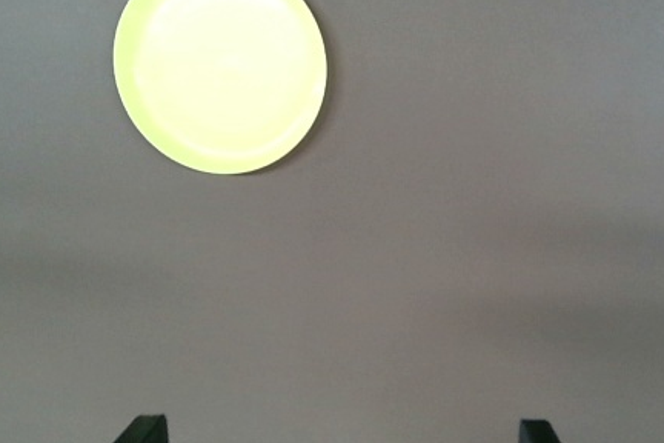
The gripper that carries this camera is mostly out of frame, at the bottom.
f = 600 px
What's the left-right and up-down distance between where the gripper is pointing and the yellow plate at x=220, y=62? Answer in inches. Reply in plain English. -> Translate 5.3 inches left and 6.1 inches up.
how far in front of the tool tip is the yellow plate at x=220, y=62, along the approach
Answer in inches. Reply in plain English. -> Something like 15.1 inches.
